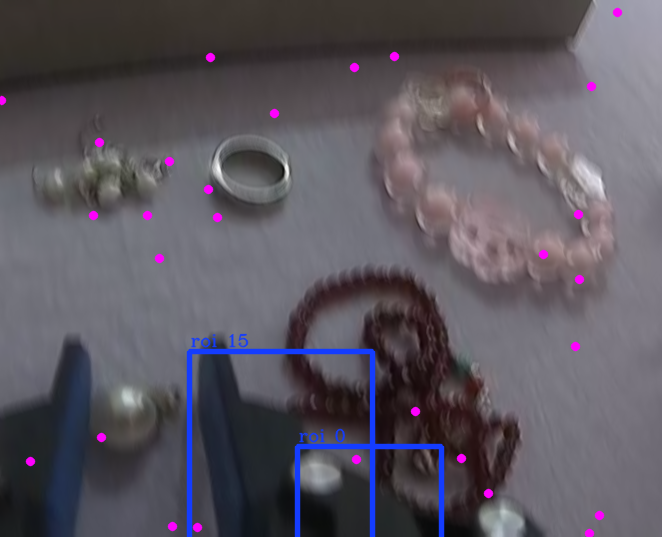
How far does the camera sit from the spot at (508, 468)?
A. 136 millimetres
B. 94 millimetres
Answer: A
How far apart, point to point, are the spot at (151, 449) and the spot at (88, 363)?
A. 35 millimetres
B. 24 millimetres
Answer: B
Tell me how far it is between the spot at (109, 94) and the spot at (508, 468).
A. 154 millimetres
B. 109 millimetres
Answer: A
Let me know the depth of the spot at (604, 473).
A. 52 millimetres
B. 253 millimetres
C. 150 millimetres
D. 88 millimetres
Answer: C
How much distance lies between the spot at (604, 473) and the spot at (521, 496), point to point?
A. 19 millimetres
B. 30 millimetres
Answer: B
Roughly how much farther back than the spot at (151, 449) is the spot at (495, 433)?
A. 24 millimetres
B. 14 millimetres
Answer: A
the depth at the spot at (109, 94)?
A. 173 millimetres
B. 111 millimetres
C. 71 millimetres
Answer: A
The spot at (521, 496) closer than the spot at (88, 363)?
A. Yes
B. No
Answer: B
